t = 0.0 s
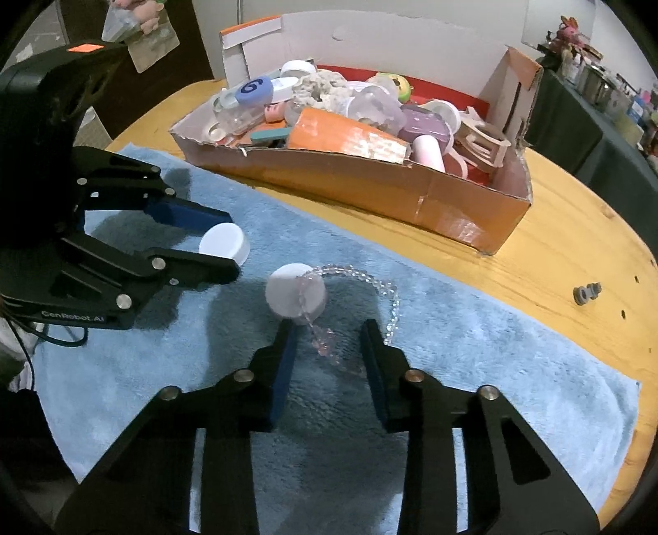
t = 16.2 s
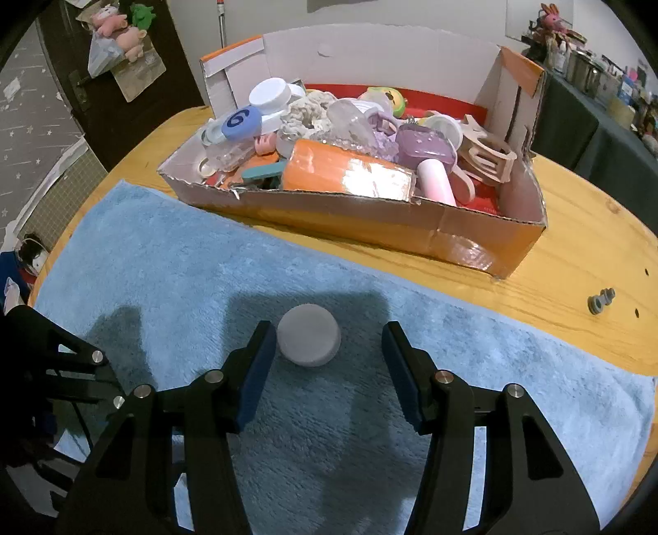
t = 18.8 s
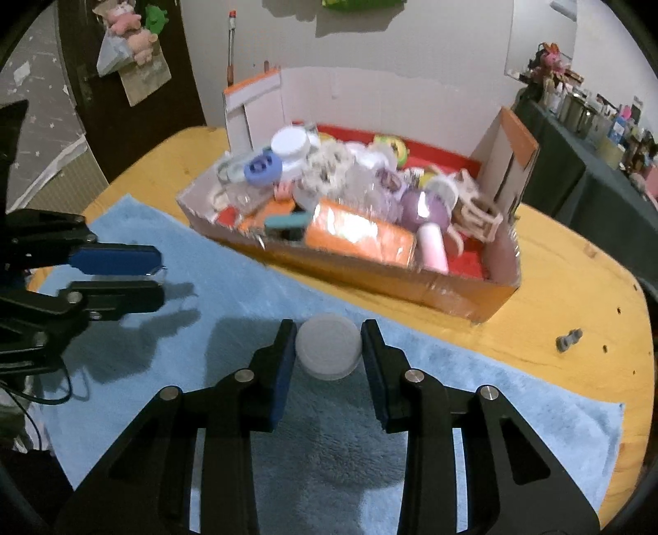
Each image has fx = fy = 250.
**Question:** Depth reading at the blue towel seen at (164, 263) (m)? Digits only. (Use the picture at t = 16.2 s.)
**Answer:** 0.173

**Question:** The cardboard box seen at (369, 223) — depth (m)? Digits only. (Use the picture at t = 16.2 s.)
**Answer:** 0.133

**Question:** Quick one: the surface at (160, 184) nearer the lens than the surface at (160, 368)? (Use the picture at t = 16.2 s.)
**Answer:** No.

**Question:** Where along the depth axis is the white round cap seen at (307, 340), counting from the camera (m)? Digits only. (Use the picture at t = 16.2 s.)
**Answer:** 0.117

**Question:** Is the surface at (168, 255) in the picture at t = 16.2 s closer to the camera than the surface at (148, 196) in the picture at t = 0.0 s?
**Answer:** No.

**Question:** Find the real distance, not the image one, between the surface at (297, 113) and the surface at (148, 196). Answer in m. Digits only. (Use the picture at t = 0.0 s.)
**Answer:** 0.117

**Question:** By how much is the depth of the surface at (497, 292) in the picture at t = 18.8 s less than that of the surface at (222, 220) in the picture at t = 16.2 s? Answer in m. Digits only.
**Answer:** 0.053

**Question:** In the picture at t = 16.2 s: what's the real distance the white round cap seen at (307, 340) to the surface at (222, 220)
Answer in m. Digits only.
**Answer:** 0.119

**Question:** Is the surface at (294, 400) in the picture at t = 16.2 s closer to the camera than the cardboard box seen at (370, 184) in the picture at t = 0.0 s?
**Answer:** Yes.

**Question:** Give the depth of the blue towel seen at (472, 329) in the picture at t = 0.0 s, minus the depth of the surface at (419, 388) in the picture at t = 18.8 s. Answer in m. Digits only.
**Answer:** 0.049

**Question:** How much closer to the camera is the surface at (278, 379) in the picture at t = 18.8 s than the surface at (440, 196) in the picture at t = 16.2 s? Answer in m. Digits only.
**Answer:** 0.038

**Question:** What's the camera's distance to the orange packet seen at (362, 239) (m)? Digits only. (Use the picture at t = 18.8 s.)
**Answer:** 0.154

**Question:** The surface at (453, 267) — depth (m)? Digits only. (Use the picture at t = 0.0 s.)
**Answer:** 0.144

